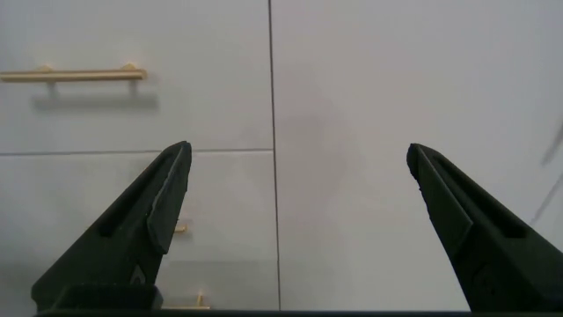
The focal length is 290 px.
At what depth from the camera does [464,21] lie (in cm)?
28.4

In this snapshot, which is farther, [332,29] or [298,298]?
[298,298]

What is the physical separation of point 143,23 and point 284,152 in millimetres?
212

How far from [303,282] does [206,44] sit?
1.564 feet

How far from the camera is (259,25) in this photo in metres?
0.283

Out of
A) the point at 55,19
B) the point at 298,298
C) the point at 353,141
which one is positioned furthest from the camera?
the point at 298,298

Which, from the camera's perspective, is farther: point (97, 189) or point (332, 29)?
point (97, 189)

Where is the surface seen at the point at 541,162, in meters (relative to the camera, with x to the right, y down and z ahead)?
(0.361, 0.004, 0.396)

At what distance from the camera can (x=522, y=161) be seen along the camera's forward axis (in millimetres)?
396

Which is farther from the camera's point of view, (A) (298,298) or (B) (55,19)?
(A) (298,298)

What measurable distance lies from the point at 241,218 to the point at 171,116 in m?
0.192

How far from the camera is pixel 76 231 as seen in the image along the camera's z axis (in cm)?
46.4

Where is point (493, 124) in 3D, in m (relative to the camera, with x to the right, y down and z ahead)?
(0.268, -0.044, 0.360)

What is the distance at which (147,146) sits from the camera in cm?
36.7

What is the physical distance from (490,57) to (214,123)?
12.49 inches

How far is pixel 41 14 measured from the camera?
27.2cm

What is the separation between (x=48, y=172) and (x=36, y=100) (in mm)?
112

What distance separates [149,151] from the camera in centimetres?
37.1

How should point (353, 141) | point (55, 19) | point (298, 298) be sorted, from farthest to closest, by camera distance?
point (298, 298) > point (353, 141) > point (55, 19)

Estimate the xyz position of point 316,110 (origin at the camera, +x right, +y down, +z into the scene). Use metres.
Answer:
(0.041, -0.058, 0.342)

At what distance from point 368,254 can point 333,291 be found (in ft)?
0.475

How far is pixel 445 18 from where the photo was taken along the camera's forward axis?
0.283 metres

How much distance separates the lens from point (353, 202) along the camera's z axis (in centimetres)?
43.6
